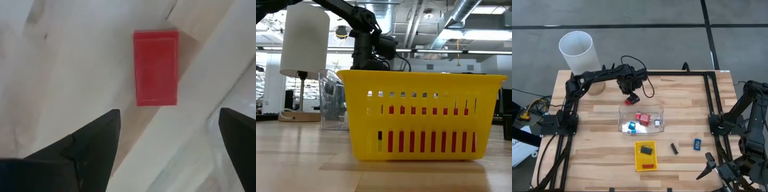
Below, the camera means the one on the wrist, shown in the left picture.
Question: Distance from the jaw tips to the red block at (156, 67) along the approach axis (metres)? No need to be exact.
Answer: 0.06 metres.

